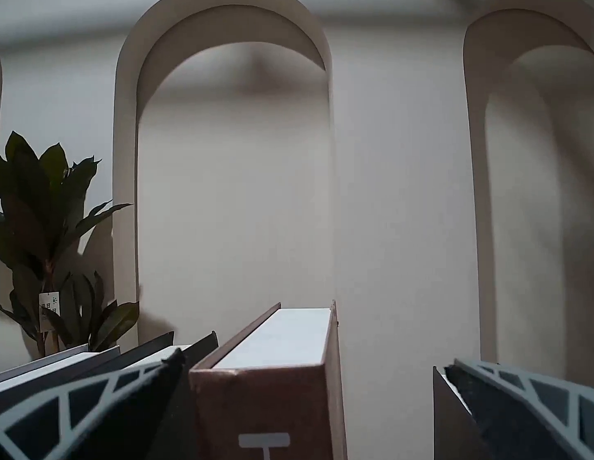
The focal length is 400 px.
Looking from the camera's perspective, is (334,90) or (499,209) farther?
(499,209)

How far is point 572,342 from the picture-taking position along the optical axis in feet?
4.961

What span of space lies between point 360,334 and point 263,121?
36.09 inches

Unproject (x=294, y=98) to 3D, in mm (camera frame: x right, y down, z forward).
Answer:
(-13, -534, 1627)

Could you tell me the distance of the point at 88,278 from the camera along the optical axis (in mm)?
1308

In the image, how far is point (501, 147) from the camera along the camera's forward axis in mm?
1594

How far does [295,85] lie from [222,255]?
2.451 ft

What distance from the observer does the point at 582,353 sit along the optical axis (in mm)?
1506

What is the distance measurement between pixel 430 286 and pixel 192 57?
131.8 centimetres

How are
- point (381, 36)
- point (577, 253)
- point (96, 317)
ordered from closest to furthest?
point (96, 317), point (381, 36), point (577, 253)

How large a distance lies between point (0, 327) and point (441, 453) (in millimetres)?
1689

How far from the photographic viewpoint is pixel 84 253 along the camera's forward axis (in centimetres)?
140.5

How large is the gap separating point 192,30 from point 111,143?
2.015 feet

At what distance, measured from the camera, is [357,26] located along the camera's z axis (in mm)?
1452

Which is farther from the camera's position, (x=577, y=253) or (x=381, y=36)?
(x=577, y=253)

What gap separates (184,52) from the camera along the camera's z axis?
65.26 inches

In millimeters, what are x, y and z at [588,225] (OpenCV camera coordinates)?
(1245, -27, 1551)

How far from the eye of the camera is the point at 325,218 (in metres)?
1.584

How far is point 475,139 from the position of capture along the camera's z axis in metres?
1.600

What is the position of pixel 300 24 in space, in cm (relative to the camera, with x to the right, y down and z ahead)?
(0.6, -83.9, 161.2)

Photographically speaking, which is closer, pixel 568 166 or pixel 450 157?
pixel 450 157

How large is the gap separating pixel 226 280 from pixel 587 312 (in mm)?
1525

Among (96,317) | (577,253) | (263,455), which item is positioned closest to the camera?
(263,455)
